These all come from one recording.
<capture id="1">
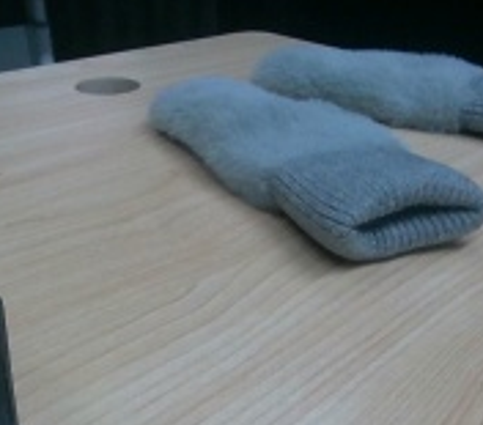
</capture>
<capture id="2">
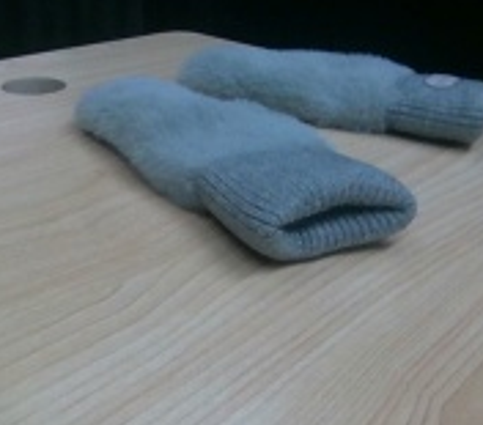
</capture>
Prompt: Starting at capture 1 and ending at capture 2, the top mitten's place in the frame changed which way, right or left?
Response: left

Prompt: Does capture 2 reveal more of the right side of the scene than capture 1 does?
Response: yes

